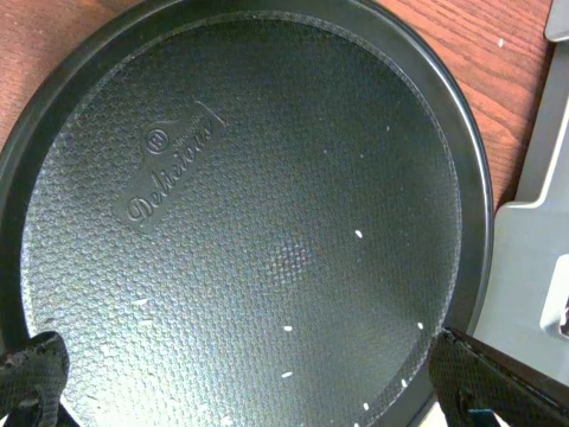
- Could you estimate how far the round black tray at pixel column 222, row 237 is from the fingertips of the gripper? Roughly is fine. Say it as you would aloud.
- six inches
